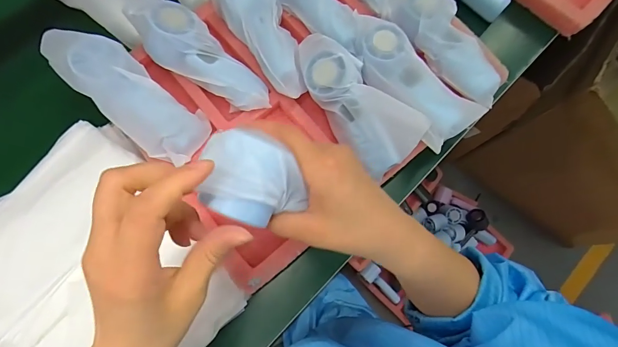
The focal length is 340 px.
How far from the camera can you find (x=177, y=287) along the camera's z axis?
8.11 inches

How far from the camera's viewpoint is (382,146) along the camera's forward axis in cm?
37.3

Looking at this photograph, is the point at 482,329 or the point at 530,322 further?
the point at 482,329

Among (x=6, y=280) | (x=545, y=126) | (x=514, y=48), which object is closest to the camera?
(x=6, y=280)

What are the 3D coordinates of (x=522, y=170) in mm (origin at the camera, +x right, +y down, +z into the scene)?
(590, -9, 936)

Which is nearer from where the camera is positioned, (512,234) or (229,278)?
(229,278)

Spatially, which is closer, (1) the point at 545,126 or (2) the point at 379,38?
(2) the point at 379,38

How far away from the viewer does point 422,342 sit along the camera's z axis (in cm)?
25.8

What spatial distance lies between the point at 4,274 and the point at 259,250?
0.902ft

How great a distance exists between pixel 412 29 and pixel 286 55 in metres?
0.162

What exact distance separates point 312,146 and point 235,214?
72 millimetres

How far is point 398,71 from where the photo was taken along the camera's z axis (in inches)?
15.73

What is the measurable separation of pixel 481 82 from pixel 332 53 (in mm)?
188

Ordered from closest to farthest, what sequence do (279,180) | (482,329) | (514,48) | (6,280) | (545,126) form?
(279,180), (482,329), (6,280), (514,48), (545,126)

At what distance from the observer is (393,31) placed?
40.5cm

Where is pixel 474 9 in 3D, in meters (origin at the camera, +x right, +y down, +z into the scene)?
(0.242, -0.240, 0.495)

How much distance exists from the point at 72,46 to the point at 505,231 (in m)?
1.249

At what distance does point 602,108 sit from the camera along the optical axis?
0.638 meters

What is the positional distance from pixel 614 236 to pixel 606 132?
1.620 feet

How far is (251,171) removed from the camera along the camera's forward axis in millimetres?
221

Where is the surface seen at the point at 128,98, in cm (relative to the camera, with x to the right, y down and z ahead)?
(-19.8, -8.2, 37.2)

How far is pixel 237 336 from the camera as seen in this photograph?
0.390 metres

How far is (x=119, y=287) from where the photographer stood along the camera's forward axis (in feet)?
0.582
